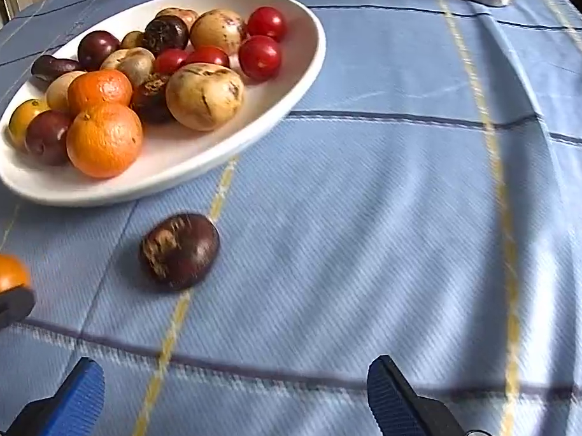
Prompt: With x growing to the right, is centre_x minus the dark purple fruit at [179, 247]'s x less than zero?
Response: no

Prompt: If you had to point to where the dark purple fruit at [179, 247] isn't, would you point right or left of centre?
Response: right

